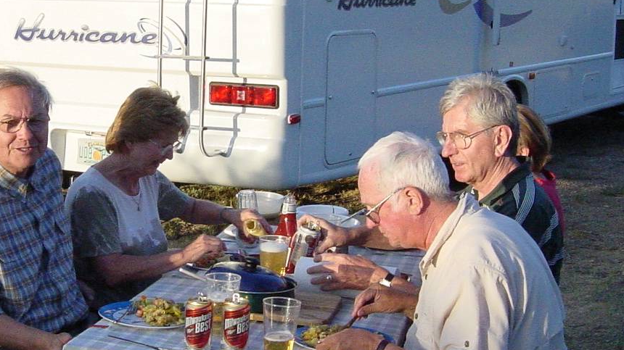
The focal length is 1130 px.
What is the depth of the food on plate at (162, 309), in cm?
290.4
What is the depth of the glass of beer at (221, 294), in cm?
300.2
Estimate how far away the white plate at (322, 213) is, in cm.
415.2
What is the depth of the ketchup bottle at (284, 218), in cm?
384.2
